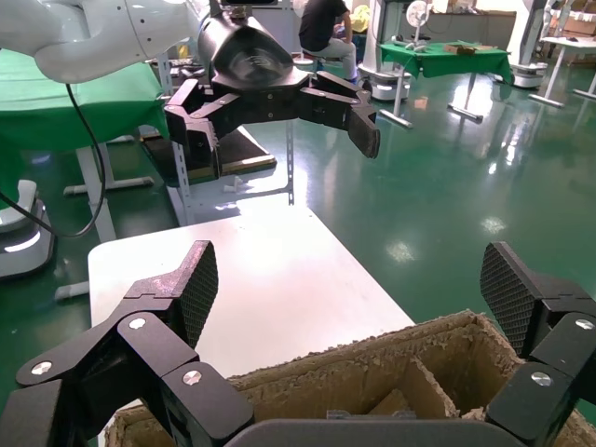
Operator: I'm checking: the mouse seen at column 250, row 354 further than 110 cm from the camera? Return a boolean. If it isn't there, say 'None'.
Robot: None
Operator: Point to a cardboard box. If it isn't there, say 'None'.
Robot: column 372, row 364
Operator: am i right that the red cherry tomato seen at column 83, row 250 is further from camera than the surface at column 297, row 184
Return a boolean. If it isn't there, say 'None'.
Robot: None
